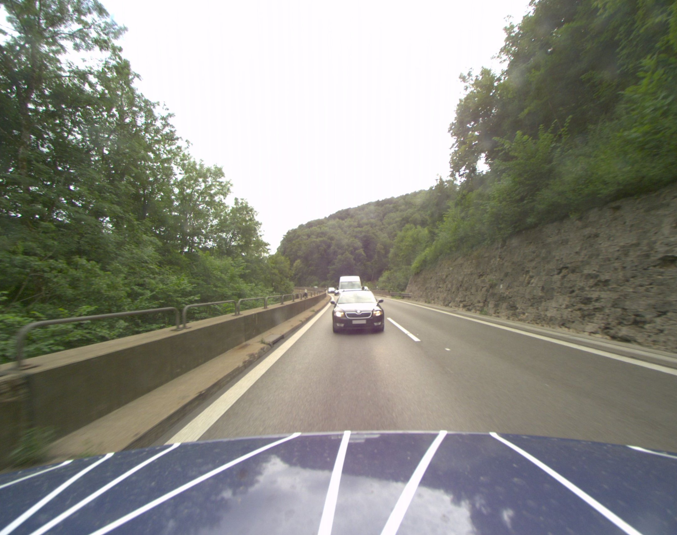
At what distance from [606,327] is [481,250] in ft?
32.6

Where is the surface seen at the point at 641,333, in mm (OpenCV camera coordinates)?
(6950, 1501, 6155)

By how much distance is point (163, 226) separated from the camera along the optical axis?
26.2 m

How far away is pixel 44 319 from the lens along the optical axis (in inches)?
372

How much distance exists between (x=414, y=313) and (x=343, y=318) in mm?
6593

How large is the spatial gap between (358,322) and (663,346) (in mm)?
7014

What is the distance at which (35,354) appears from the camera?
20.4ft

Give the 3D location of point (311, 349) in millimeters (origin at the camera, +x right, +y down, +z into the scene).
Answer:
(-708, 2267, 7654)

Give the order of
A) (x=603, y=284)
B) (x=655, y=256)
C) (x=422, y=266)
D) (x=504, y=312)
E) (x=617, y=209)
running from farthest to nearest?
(x=422, y=266)
(x=504, y=312)
(x=617, y=209)
(x=603, y=284)
(x=655, y=256)

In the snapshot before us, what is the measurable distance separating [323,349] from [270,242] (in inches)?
1362

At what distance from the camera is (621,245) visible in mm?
7587

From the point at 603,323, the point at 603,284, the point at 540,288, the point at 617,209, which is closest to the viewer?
the point at 603,323

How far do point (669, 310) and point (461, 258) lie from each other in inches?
549

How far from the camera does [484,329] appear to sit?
9.63m

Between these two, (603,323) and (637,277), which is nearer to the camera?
(637,277)

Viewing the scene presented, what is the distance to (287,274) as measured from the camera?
142 feet

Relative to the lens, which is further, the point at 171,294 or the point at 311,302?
the point at 311,302

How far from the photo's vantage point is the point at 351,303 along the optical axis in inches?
500

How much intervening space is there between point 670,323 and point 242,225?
3165cm

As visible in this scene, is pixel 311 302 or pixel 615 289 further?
pixel 311 302

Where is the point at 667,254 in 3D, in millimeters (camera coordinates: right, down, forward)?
(7580, -289, 6307)

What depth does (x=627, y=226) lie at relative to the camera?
25.1ft

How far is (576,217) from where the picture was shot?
9571 mm
